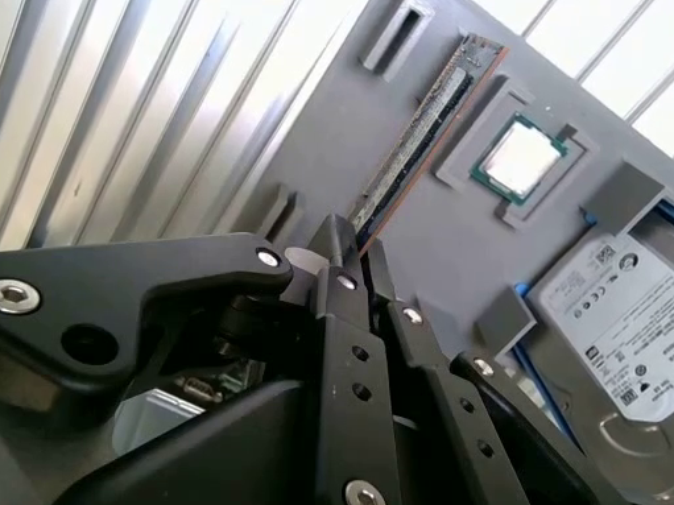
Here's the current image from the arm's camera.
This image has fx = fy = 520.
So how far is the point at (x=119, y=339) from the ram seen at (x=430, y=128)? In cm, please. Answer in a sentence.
In the real scene, the point at (x=119, y=339) and the ram seen at (x=430, y=128) are separated by 10.1 cm, point to point.
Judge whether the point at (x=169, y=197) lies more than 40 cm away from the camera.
No
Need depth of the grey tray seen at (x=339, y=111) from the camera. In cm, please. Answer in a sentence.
The picture puts the grey tray seen at (x=339, y=111) at a depth of 26.8 cm.
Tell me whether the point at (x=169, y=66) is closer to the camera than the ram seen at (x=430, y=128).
No
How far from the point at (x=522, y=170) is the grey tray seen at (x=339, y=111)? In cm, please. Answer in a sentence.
The point at (x=522, y=170) lies at a distance from the grey tray seen at (x=339, y=111) of about 10.0 cm.
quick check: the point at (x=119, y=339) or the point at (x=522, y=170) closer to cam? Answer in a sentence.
Looking at the point at (x=119, y=339) and the point at (x=522, y=170), the camera sits closer to the point at (x=119, y=339).
